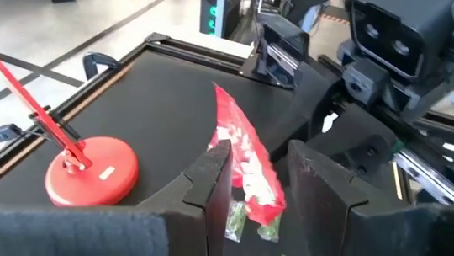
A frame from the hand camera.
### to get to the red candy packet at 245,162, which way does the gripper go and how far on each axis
You'd move 0.007 metres to the left, 0.016 metres down and 0.019 metres forward.

